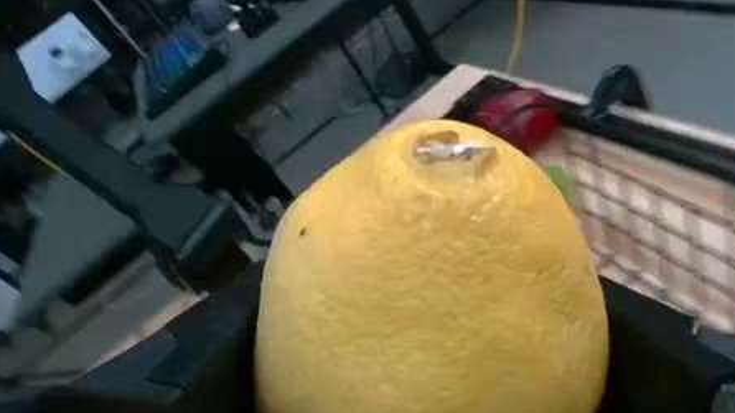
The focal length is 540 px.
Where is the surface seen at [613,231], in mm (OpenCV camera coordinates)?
(200, 20, 431)

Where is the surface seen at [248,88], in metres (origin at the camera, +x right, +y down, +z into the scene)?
(-0.188, -0.187, 0.839)

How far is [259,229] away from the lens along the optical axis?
2.301ft

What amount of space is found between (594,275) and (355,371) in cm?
3.8

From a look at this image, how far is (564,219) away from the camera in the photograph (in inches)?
3.08

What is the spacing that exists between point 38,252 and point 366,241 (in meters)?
1.128

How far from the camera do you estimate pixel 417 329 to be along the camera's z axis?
0.225 feet

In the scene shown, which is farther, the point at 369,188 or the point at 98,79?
the point at 98,79

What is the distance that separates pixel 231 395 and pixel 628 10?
2.669 m

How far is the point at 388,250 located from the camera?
7.0cm

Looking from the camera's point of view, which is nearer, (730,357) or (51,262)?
(730,357)

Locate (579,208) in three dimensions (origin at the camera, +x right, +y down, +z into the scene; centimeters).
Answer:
(18.6, 0.1, 46.8)

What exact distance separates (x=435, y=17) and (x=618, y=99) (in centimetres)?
260.0

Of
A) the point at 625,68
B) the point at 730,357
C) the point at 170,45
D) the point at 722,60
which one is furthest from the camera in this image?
the point at 722,60

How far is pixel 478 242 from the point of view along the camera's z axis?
70 mm

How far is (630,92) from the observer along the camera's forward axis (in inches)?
19.75

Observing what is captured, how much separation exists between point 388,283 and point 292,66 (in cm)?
83.8

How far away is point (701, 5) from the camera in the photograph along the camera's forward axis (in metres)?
2.045

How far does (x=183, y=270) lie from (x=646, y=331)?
0.465 metres

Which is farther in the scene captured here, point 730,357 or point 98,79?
point 98,79

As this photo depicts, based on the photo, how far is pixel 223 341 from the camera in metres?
0.072

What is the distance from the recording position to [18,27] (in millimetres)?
299

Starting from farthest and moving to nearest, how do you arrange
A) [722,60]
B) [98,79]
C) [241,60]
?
[98,79] → [722,60] → [241,60]
